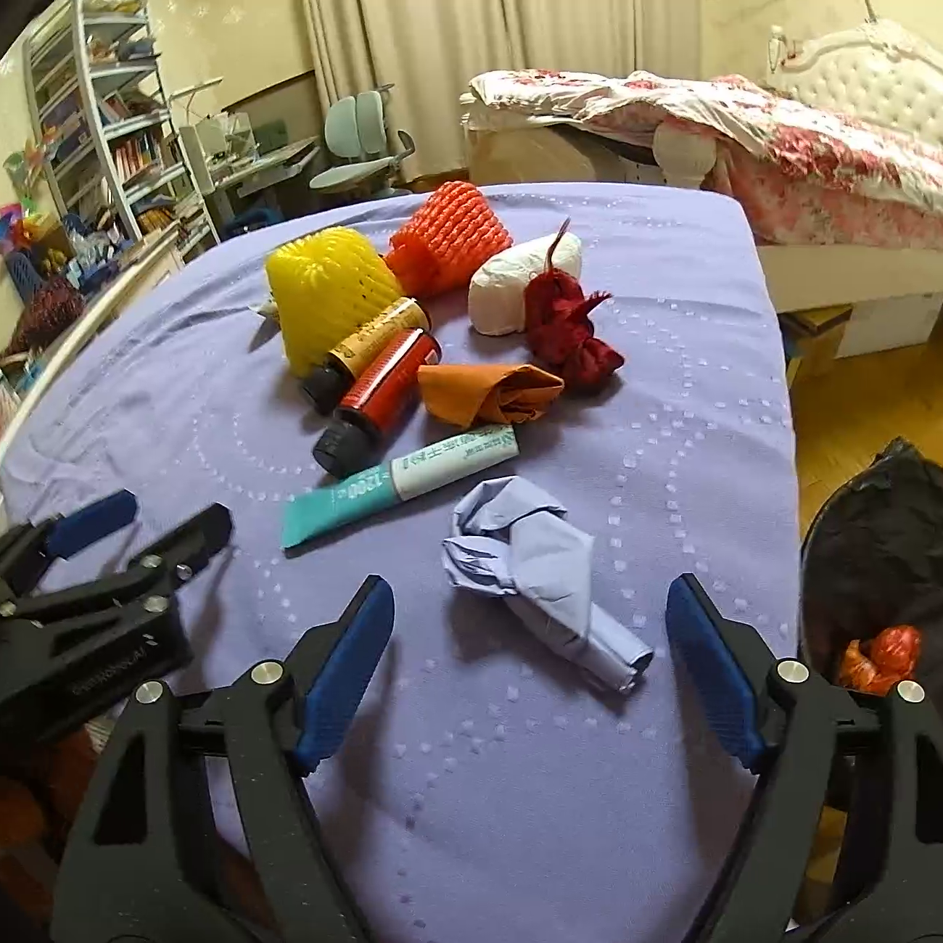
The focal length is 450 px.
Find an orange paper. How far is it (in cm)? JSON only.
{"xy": [459, 394], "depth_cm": 15.4}
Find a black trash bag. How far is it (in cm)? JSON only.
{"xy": [902, 548], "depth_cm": 28.2}
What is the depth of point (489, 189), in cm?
37.4
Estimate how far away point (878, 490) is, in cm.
28.2
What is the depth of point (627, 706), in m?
0.10
